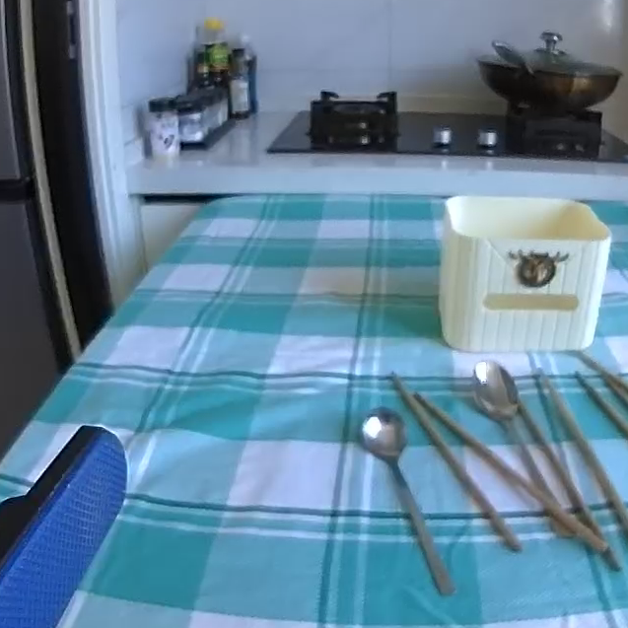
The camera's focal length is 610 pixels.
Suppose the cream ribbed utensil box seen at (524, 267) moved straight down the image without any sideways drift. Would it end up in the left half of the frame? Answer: No
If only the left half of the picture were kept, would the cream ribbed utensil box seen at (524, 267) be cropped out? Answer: Yes
